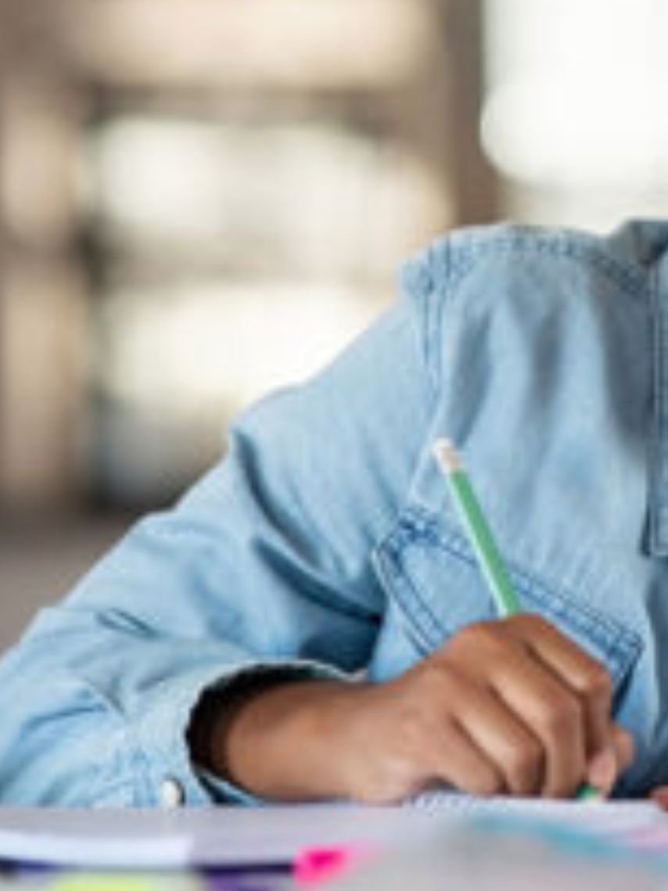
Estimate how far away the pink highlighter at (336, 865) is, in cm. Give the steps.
Opposite edges: (291, 869), (372, 853)
Real span ≈ 2.5 cm
Span in pixels = sqrt((372 - 291)^2 + (869 - 853)^2) = 83 px
Focal length ≈ 4110 px
Depth = focal length * real span / span in pixels = 4110 * 2.5 / 83 = 123.8 cm
